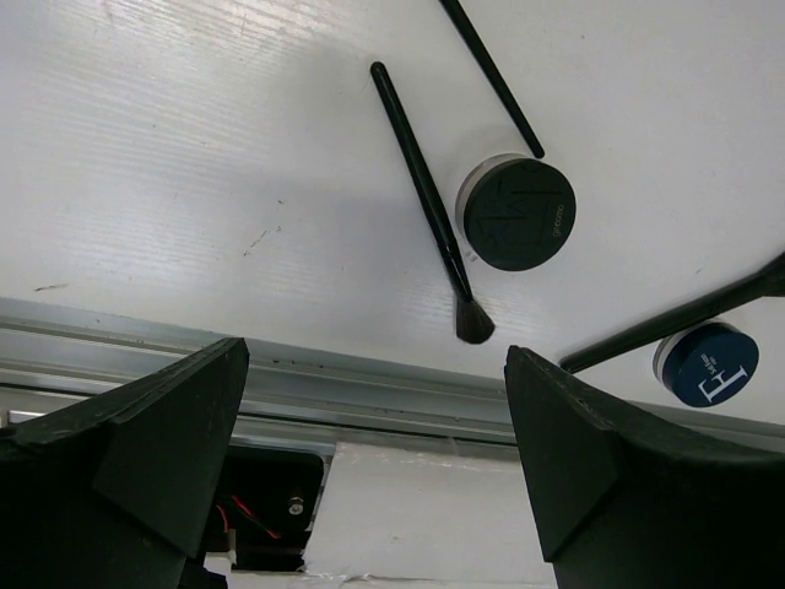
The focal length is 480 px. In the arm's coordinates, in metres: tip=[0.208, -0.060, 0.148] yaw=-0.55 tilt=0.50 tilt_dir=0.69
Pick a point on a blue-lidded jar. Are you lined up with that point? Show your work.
Blue-lidded jar: pixel (704, 362)
Spot straight below the gripper: (340, 230)
Error right in the image ≈ 0.246 m
Error up in the image ≈ -0.097 m
Image right, in the arm's axes = (cos(yaw), sin(yaw)) = (cos(-0.55), sin(-0.55)) = (0.853, -0.523)
Image up, in the arm's axes = (-sin(yaw), cos(yaw)) = (0.523, 0.853)
Move = error right * image right + error up * image up = 0.246 * (0.853, -0.523) + (-0.097) * (0.523, 0.853) = (0.159, -0.211) m
Target = tip + move = (0.208, -0.060) + (0.159, -0.211) = (0.367, -0.271) m
Distance to move = sqrt(0.159^2 + (-0.211)^2) = 0.264 m
Lined up (within 0.02 m)? 0.264 >= 0.02, so no
